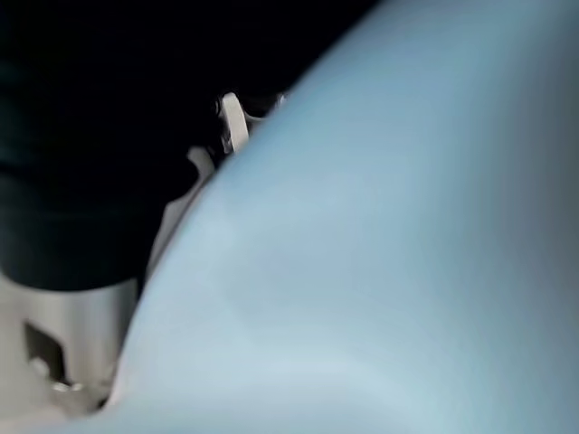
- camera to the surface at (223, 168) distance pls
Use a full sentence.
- The range from the camera to the surface at (223, 168) is 7.4cm.
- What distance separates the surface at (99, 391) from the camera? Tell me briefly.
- Measured from the camera, the surface at (99, 391) is 10.4cm away.
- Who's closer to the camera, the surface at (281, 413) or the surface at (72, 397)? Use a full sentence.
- From the camera's viewpoint, the closer of the surface at (281, 413) and the surface at (72, 397) is the surface at (281, 413).
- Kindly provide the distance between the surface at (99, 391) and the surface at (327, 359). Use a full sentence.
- The straight-line distance between the surface at (99, 391) and the surface at (327, 359) is 9.2cm.
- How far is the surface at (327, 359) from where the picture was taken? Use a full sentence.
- As far as I can tell, the surface at (327, 359) is 6.1cm from the camera.
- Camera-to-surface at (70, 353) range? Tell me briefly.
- The camera is separated from the surface at (70, 353) by 10.0cm.
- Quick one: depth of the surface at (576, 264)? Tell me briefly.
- The surface at (576, 264) appears at a camera distance of 5.0cm.
